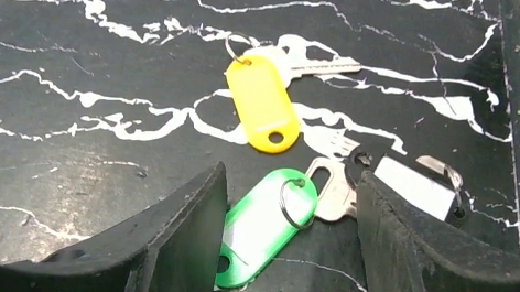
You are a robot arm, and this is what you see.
If a laser pointer held at the silver key seen at (337, 196) put its dot on the green tag seen at (257, 227), in which direction across the image was it shining, right or left?
left

Reading the objects left to right like words in a sentence, does the silver key seen at (337, 196) come before or after the green tag seen at (257, 227)?
after

